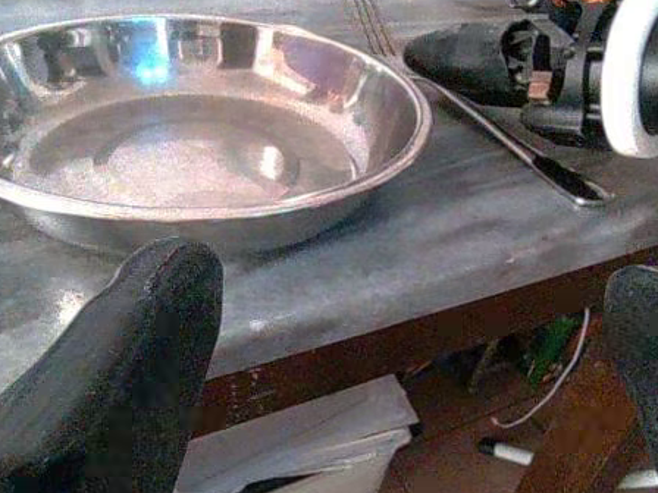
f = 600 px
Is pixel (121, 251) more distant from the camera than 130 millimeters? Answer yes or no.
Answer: Yes
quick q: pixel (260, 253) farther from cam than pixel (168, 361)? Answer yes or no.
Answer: Yes
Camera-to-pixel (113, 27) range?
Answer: 247 millimeters
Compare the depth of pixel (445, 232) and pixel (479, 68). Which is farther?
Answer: Pixel (479, 68)
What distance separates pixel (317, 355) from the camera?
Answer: 187 millimeters
